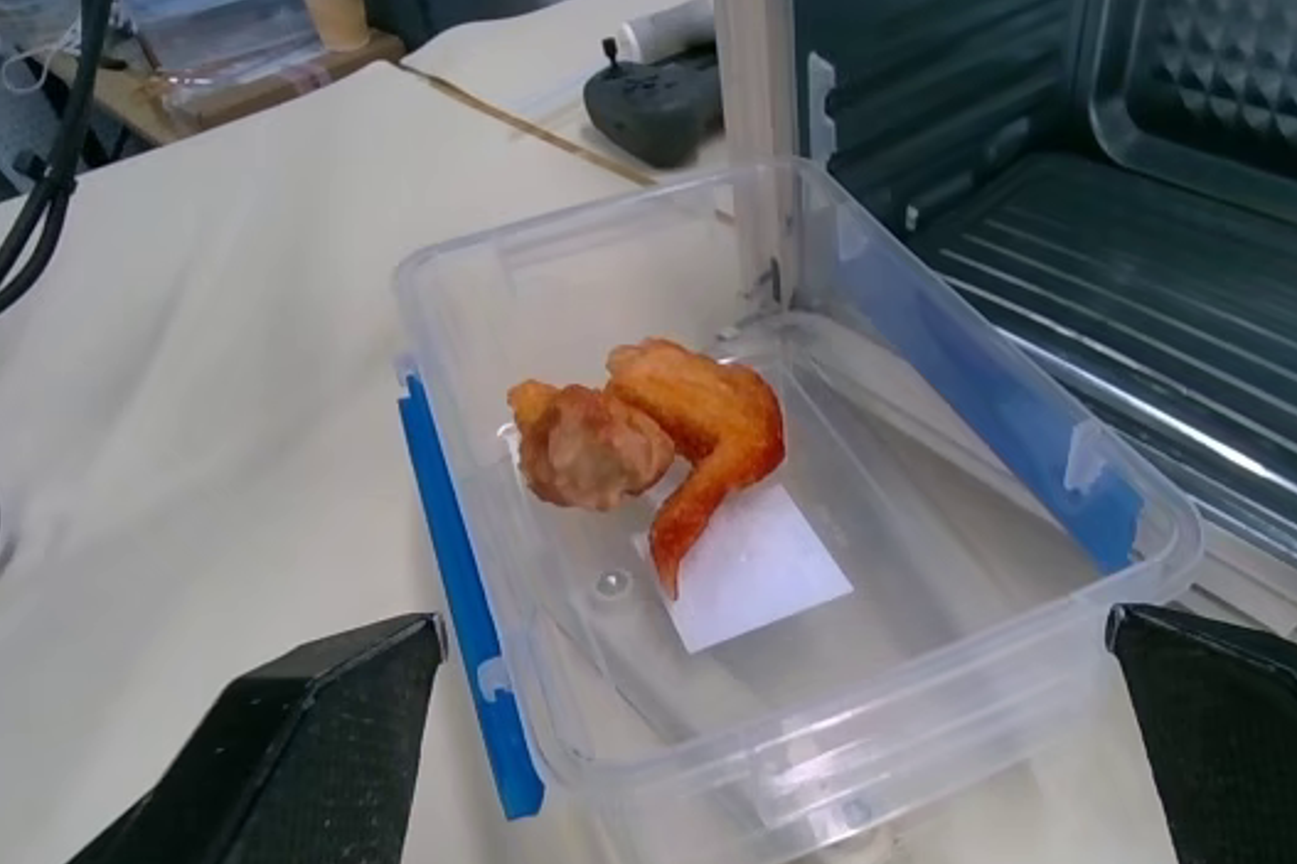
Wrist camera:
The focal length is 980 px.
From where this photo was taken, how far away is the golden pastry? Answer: 290 mm
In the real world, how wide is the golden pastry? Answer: 47 mm
